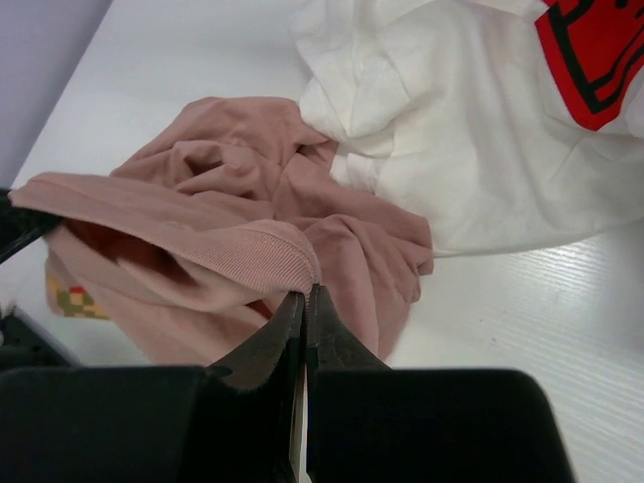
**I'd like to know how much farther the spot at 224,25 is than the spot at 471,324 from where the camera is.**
213 millimeters

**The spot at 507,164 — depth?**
280 millimeters

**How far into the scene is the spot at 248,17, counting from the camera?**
484 millimeters

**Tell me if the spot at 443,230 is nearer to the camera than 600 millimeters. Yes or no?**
yes

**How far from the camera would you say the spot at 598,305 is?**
257 millimeters

